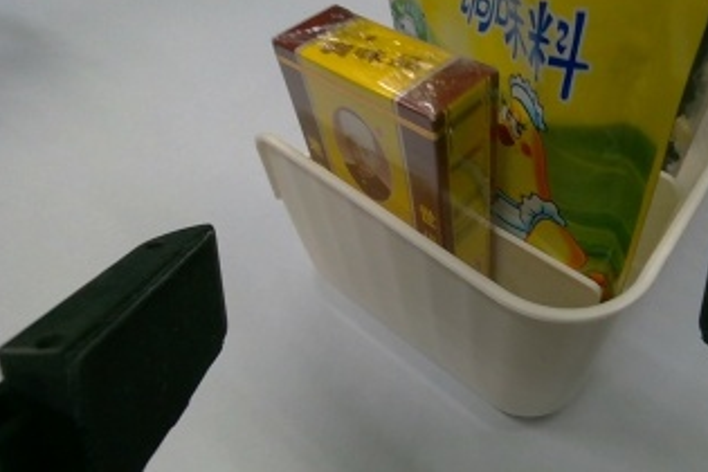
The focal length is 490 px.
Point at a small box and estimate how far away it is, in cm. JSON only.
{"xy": [392, 97], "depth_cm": 11.3}
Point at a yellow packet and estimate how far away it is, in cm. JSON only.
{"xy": [578, 10], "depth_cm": 9.8}
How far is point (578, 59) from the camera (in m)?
0.105
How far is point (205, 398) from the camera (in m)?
0.192
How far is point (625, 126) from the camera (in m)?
0.106
